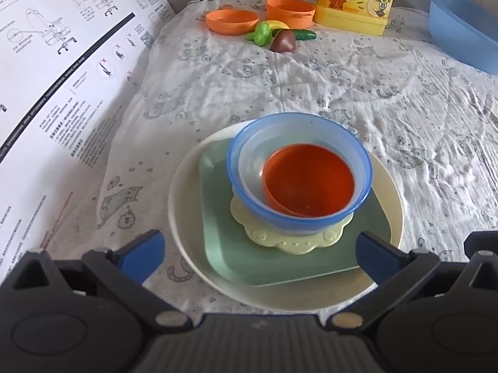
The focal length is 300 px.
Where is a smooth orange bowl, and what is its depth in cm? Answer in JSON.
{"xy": [308, 180], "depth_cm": 21.6}
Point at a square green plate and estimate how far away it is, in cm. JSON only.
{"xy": [236, 258], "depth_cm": 20.3}
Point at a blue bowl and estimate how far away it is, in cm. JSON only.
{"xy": [462, 28], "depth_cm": 44.4}
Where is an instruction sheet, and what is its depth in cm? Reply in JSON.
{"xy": [48, 13], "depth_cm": 29.2}
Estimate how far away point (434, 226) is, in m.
0.238
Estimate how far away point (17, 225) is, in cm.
20.8
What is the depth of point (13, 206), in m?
0.209
